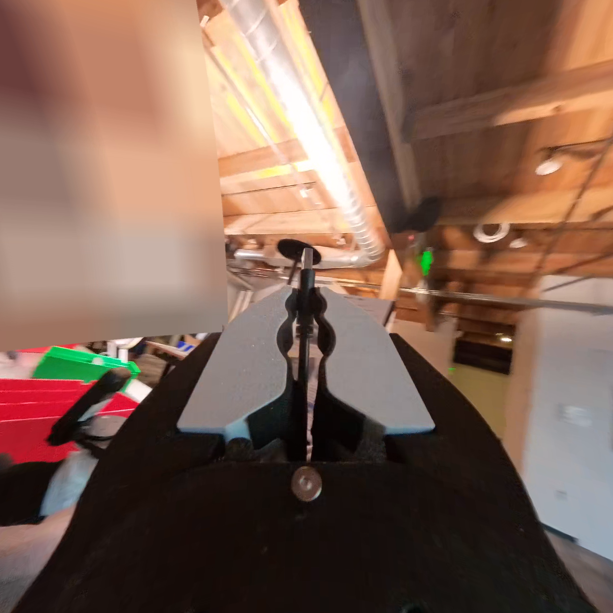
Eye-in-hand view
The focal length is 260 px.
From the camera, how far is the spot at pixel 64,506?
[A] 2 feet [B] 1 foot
B
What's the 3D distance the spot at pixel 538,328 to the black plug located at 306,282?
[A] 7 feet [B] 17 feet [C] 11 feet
B
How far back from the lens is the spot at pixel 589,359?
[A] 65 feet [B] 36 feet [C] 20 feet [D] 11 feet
D
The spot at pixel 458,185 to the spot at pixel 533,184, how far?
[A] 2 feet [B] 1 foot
A
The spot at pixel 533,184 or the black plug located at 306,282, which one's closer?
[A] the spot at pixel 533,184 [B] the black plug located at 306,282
B
